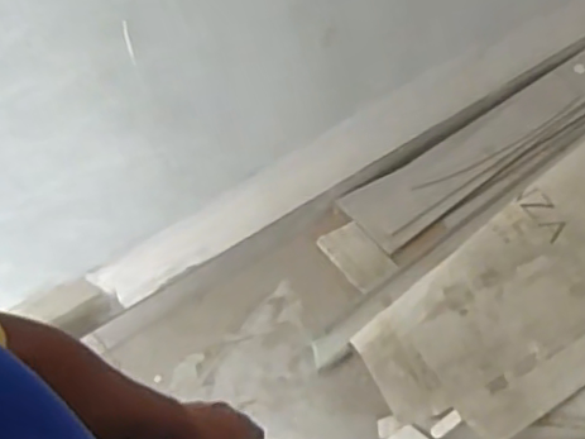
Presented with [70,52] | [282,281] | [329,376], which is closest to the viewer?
[70,52]

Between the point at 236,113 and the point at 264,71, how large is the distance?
9.0 centimetres

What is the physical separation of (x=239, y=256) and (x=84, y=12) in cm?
79.5

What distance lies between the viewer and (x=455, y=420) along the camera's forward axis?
136.5 cm

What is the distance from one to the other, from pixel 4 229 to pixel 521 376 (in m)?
0.956

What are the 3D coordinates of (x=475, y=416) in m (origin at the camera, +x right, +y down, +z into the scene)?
(0.351, 0.379, 1.364)

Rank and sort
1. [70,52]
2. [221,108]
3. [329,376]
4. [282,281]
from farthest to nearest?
[282,281] > [329,376] > [221,108] > [70,52]

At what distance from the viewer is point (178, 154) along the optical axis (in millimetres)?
1350

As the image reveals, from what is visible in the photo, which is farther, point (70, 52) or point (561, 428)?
point (561, 428)

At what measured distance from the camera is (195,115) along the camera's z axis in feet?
4.306

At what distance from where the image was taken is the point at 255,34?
127.4cm

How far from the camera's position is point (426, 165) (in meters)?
1.780

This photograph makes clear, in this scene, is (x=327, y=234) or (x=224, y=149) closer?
(x=224, y=149)

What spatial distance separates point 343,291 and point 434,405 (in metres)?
0.388

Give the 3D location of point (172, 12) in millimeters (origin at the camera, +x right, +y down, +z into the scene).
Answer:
(-175, -309, 1158)

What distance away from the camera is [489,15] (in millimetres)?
1579

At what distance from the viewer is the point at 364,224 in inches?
68.11

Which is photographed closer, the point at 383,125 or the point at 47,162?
the point at 47,162

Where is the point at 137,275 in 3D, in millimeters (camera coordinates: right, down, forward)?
(-306, 113, 1524)

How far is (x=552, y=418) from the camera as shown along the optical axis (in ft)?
4.497

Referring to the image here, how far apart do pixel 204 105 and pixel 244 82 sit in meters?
0.084

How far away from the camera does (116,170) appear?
1280mm

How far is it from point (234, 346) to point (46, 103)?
2.373 feet
